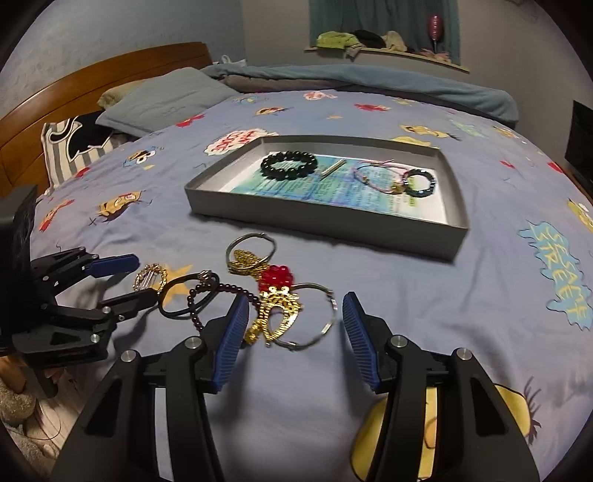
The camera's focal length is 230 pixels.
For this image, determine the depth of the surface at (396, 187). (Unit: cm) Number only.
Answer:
25.0
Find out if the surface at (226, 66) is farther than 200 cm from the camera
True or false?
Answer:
False
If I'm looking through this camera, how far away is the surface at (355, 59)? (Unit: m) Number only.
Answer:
1.593
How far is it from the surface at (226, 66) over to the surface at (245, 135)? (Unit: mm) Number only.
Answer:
1109
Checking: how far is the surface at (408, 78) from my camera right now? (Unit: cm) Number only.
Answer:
80.3
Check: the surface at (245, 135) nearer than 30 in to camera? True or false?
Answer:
True
